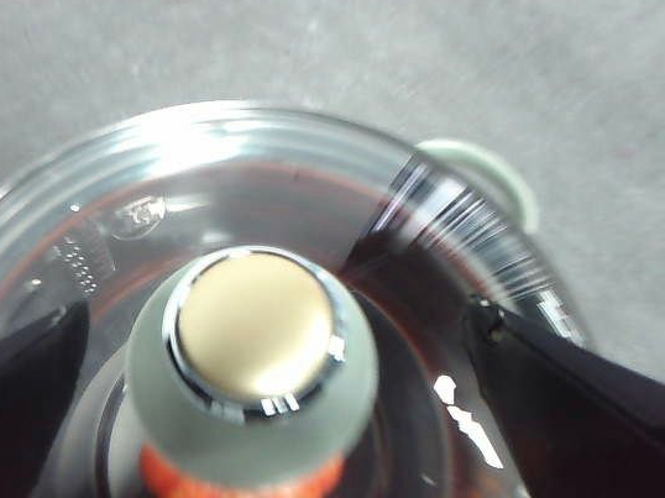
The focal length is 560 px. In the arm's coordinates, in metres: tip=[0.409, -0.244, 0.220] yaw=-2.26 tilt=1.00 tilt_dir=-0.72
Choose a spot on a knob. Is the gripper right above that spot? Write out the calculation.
Knob: at (246, 477)
Going straight down, the gripper lands at: (276, 336)
Offset right in the image ≈ -0.007 m
Offset up in the image ≈ -0.028 m
Image right, in the arm's axes = (cos(yaw), sin(yaw)) = (cos(-2.26), sin(-2.26)) = (-0.636, -0.772)
Image up, in the arm's axes = (-sin(yaw), cos(yaw)) = (0.772, -0.636)
Move = offset right × image right + offset up × image up = -0.007 × (-0.636, -0.772) + (-0.028) × (0.772, -0.636) = (-0.017, 0.023) m
Goal = tip + move = (0.409, -0.244) + (-0.017, 0.023) = (0.392, -0.221) m
Distance to move = √((-0.017)² + 0.023²) = 0.029 m
Lined up (within 0.02 m)? 0.029 ≥ 0.02, so no
